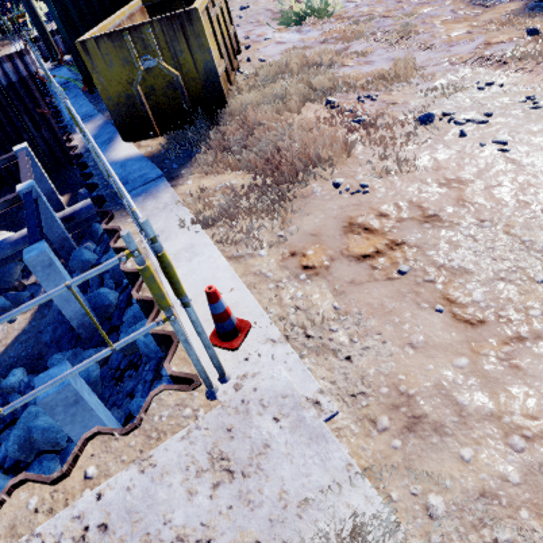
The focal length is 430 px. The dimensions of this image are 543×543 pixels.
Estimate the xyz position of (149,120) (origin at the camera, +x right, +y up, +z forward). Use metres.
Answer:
(-1.92, 2.38, 6.47)

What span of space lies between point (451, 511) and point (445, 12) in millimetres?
9425

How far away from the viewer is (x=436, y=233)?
363cm

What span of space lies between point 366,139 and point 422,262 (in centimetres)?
212

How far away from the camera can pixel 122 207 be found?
5.44 metres

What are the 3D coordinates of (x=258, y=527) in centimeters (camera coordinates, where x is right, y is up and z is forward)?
(-7, -128, 241)

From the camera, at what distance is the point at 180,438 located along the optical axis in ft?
9.42

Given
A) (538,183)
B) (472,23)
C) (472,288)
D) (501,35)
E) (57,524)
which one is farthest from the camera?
(472,23)

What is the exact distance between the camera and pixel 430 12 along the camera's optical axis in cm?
862

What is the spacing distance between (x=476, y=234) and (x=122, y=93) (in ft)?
17.6

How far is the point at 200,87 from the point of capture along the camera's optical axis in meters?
6.20

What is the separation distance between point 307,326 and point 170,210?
245cm

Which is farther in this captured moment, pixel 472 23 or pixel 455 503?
pixel 472 23

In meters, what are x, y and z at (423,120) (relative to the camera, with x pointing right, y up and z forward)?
(1.80, 1.80, 4.97)

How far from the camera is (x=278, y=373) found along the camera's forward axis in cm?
303

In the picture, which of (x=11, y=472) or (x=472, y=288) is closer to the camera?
(x=472, y=288)

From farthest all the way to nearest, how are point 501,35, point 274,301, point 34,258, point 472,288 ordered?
point 34,258
point 501,35
point 274,301
point 472,288

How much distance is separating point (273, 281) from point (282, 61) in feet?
20.2

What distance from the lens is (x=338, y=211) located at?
409 cm

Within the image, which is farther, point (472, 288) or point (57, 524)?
point (472, 288)

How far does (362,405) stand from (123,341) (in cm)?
147

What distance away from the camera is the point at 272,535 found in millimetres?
2375

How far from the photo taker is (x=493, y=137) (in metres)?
4.47
